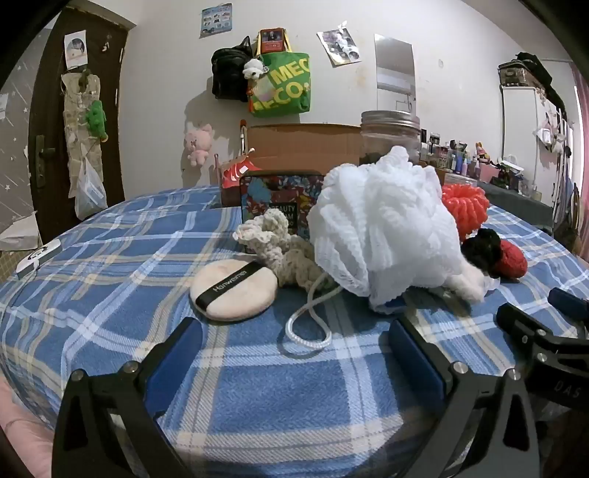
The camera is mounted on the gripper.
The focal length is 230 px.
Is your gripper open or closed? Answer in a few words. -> It's open.
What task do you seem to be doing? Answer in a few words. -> Possibly picking up or sorting items.
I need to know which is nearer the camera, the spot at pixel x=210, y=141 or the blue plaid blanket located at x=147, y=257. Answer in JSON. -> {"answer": "blue plaid blanket located at x=147, y=257"}
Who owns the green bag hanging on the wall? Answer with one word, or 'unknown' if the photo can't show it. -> Unknown
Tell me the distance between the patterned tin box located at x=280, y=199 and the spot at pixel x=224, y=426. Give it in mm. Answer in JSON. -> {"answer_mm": 155}
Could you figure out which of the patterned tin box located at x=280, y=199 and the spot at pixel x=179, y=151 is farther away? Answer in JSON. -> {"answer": "spot at pixel x=179, y=151"}
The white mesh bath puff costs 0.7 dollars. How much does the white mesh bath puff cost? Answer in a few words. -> 0.7 dollars
